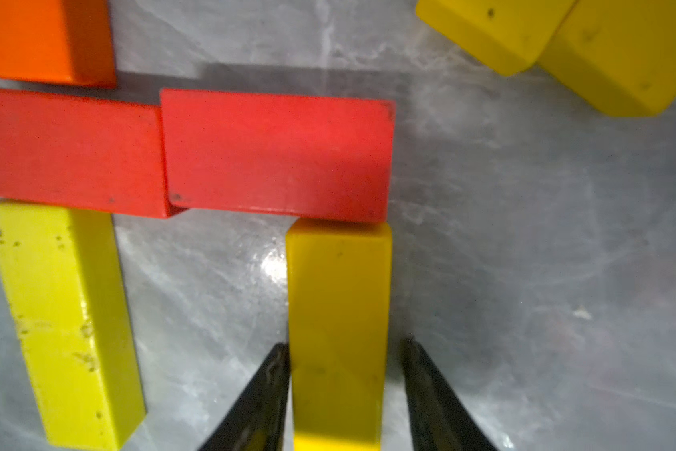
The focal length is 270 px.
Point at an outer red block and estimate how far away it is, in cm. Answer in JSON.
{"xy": [272, 154], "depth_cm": 7.0}
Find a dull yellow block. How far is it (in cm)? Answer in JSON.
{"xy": [629, 47], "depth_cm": 6.0}
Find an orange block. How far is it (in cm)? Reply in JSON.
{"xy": [34, 15], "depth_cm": 6.7}
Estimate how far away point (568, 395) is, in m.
0.09
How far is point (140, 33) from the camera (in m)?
0.08
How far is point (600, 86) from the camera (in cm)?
6.5
